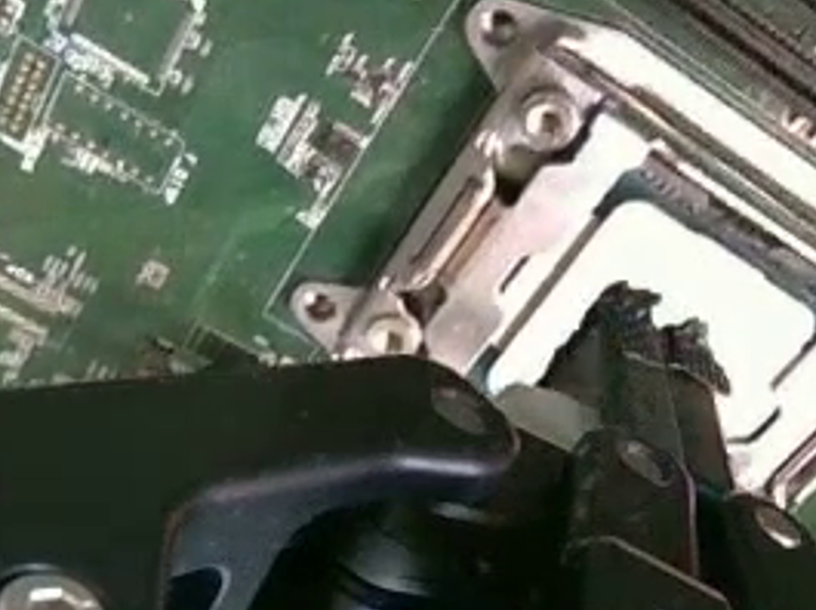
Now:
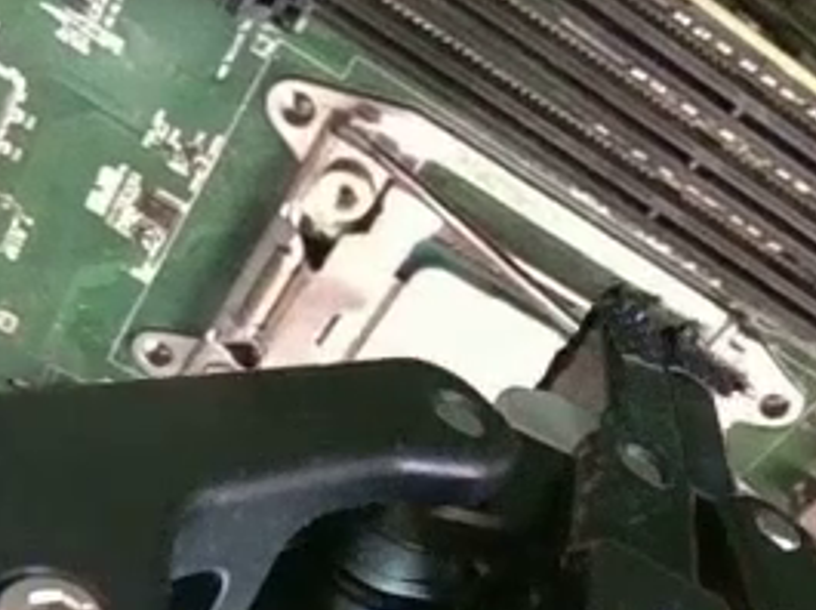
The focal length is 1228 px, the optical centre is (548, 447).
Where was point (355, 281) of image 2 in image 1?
[549, 219]
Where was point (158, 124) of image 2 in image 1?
[345, 49]
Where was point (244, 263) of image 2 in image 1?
[426, 202]
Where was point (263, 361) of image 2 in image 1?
[437, 311]
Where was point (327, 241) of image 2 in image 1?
[523, 174]
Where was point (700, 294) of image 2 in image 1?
out of view
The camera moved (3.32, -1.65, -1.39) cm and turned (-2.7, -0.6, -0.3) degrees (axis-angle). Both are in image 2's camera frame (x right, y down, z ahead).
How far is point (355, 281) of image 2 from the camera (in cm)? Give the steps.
Match in image 1: (549, 219)
Lens distortion: small
Without the rotation = (549, 219) rotated by (2.7, 0.6, 0.3) degrees = (563, 159)
Parallax in x = 563 − 355 = 208 px
Pixels from centre = 563 − 548 = 15 px
Depth = (focal length × move right − pixels from centre × move ahead) / parallax = (1228 × 3.32 − 15 × (-1.39)) / 208 = (4076.96 − (-20.85)) / 208 = 4097.81 / 208 = 19.7 cm
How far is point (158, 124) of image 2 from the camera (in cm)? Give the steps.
Match in image 1: (345, 49)
Lens distortion: small
Without the rotation = (345, 49) rotated by (2.7, 0.6, 0.3) degrees = (357, -16)
Parallax in x = 357 − 158 = 199 px
Pixels from centre = 357 − 548 = -191 px
Depth = (focal length × move right − pixels from centre × move ahead) / parallax = (1228 × 3.32 − (-191) × (-1.39)) / 199 = (4076.96 − 265.49) / 199 = 3811.47 / 199 = 19.2 cm
